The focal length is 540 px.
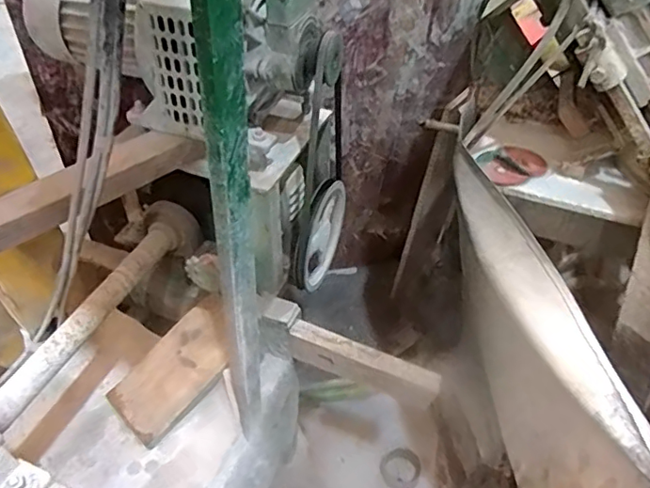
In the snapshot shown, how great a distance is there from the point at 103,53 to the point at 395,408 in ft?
3.58

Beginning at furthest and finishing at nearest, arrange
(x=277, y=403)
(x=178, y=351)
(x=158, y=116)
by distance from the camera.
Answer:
(x=277, y=403), (x=178, y=351), (x=158, y=116)

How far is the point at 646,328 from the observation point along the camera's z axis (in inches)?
33.25

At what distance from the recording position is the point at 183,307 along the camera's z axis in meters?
1.00

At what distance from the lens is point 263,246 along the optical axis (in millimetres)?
882

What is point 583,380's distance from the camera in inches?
26.59

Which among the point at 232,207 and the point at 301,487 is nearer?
the point at 232,207

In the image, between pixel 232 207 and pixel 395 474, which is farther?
pixel 395 474

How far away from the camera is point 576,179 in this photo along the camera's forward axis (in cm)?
92.1

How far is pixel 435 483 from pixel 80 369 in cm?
80.2

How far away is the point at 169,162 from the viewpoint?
2.653ft

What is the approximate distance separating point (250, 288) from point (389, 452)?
0.78m

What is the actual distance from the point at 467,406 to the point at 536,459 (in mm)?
353

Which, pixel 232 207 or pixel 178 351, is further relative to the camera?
pixel 178 351

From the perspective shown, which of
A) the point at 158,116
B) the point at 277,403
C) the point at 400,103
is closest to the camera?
the point at 158,116

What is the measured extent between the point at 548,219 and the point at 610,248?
2.526 ft

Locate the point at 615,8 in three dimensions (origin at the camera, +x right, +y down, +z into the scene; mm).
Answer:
(405, -328, 750)

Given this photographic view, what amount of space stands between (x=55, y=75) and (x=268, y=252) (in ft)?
1.79

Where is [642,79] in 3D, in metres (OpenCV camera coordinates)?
(0.466, -0.242, 0.795)

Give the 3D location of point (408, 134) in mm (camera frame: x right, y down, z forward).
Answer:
(209, -273, 1346)

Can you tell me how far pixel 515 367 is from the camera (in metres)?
0.92

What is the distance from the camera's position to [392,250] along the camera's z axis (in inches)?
66.41

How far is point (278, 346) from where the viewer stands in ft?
3.17
